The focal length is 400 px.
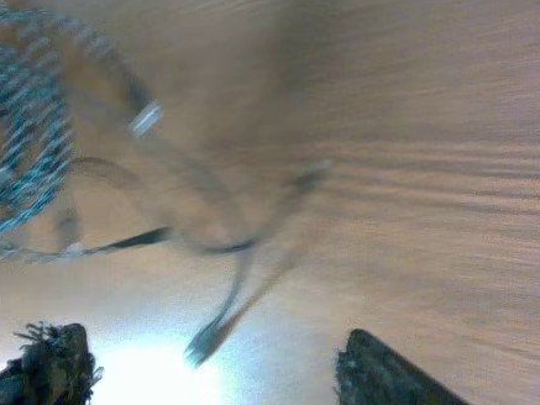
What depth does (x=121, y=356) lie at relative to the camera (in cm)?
37.4

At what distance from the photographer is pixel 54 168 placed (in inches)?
9.77

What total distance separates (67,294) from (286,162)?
317 millimetres

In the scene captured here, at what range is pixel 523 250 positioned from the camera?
0.219 meters

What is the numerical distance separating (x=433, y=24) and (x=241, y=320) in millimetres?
242

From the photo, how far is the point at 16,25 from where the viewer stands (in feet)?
2.293

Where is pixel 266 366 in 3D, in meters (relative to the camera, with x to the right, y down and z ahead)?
(-0.003, 0.117, 0.288)

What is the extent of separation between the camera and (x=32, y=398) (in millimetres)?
63

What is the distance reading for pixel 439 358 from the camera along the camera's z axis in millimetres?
231

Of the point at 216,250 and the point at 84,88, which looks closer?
the point at 216,250

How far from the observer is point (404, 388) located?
0.069 m

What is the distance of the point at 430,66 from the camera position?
262 millimetres

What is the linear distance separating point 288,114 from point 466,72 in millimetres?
121

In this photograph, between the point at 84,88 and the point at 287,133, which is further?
the point at 84,88

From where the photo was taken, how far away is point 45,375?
0.067 m

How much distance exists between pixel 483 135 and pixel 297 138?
0.395ft

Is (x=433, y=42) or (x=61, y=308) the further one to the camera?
(x=61, y=308)

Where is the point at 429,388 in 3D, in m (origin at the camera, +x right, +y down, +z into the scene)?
(0.026, 0.030, 0.069)

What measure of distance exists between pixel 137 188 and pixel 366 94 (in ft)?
0.803

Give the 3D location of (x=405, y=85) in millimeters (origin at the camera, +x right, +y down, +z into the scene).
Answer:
(86, -75, 268)

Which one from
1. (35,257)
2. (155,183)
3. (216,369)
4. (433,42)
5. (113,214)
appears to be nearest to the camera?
(433,42)

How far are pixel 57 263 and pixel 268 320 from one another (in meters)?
0.316

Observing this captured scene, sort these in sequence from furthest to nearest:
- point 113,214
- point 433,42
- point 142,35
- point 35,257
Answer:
point 35,257
point 142,35
point 113,214
point 433,42
